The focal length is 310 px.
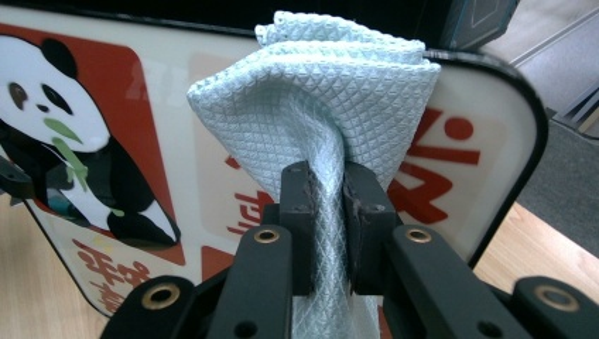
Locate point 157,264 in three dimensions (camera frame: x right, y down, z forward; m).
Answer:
(-0.100, 0.067, 0.217)

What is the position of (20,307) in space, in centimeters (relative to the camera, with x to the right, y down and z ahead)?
(-30.9, 15.3, 34.1)

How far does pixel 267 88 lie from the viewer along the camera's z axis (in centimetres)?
8.7

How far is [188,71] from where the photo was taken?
0.388ft

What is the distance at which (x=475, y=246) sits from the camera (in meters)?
0.118

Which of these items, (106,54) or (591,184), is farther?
(591,184)

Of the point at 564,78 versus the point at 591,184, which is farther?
the point at 564,78

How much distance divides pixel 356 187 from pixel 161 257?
17.5 centimetres

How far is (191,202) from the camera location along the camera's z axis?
16.2 centimetres

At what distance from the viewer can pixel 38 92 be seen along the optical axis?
0.532ft

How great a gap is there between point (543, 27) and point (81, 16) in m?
2.392

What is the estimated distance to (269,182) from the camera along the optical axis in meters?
0.107

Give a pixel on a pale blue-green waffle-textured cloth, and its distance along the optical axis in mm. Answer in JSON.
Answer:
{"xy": [318, 99], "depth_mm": 86}

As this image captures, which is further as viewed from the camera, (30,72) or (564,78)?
(564,78)

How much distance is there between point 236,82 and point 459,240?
9.7 cm

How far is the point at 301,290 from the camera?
0.079m

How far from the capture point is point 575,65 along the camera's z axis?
155.1 centimetres
